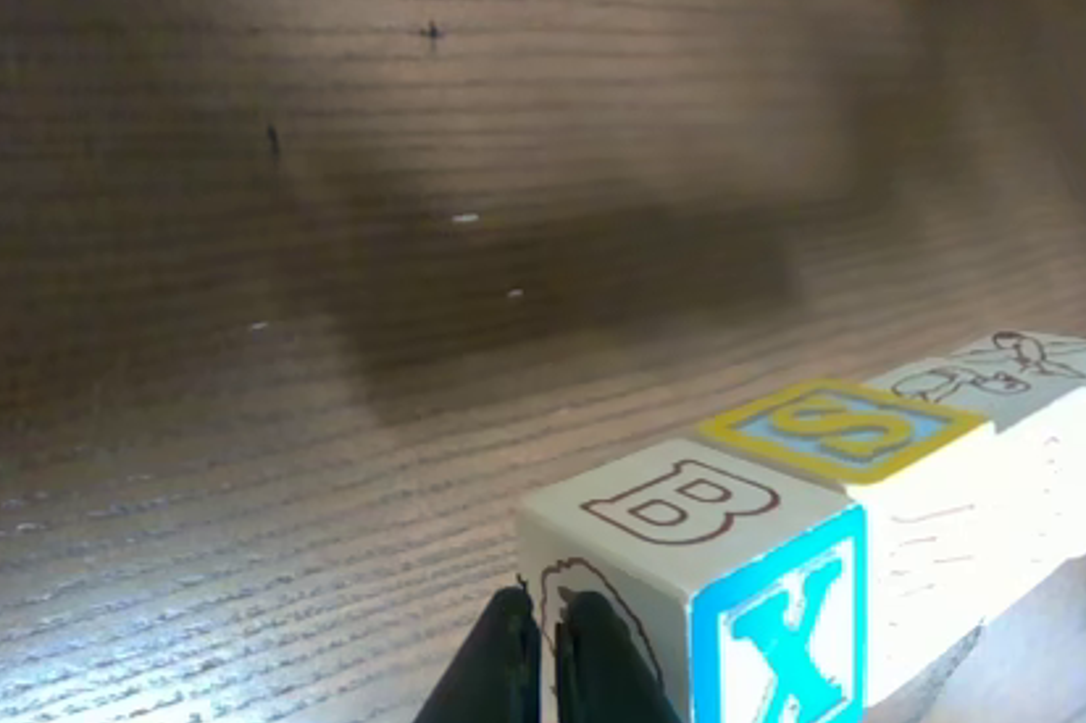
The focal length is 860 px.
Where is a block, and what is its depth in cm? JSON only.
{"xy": [719, 545], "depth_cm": 8.9}
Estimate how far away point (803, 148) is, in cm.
22.0
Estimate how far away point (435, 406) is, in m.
0.161
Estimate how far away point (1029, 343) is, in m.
0.152
